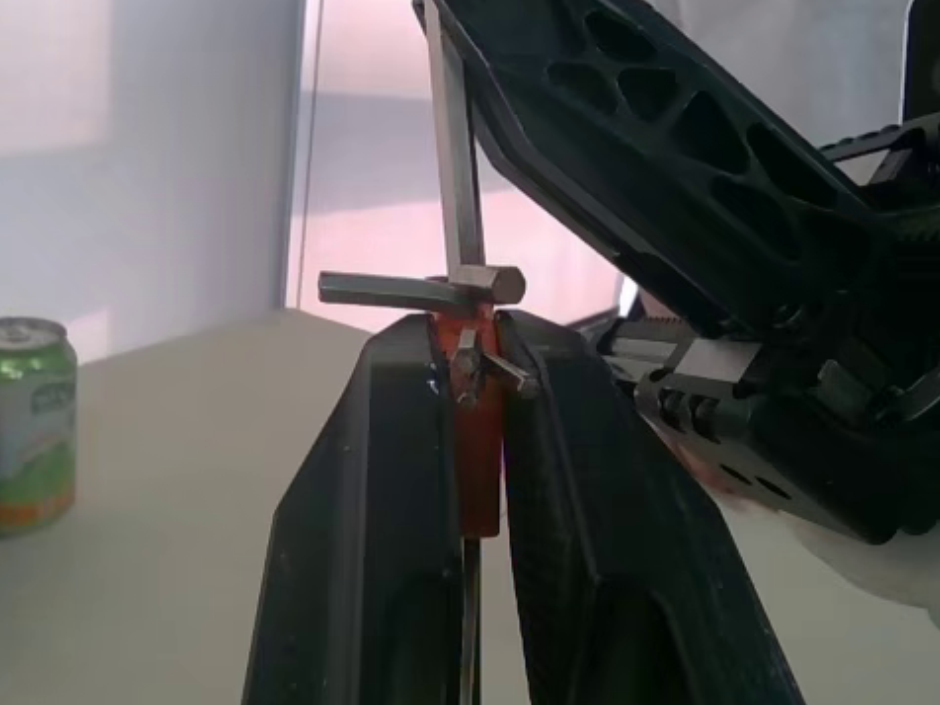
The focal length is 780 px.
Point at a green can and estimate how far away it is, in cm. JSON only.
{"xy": [14, 421], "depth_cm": 43.4}
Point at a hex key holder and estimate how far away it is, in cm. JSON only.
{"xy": [469, 429], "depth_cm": 8.6}
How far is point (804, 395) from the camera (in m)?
0.100
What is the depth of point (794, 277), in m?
0.097
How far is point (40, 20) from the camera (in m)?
0.759
